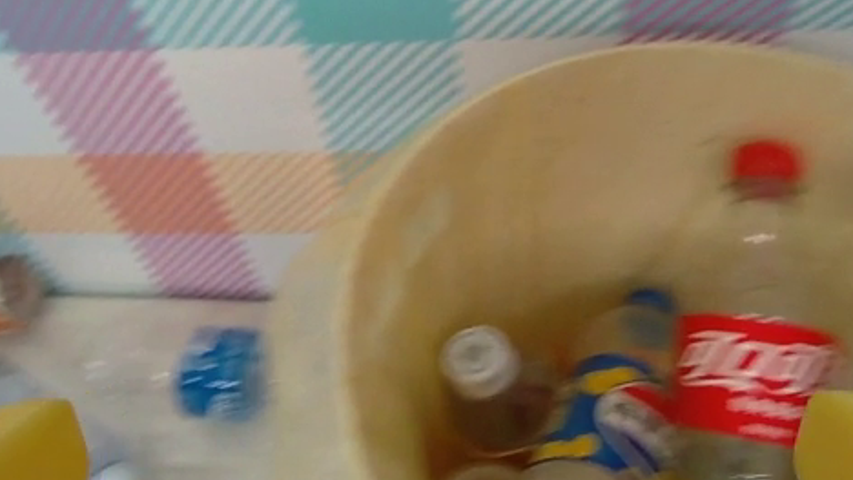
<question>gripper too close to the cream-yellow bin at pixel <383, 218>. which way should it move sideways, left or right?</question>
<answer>right</answer>
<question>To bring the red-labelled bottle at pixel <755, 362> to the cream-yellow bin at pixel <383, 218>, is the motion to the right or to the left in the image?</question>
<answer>left</answer>
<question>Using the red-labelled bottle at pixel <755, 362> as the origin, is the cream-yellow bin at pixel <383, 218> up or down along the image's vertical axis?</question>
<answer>up</answer>
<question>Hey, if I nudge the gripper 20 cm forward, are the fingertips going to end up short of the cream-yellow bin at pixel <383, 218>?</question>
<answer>no</answer>
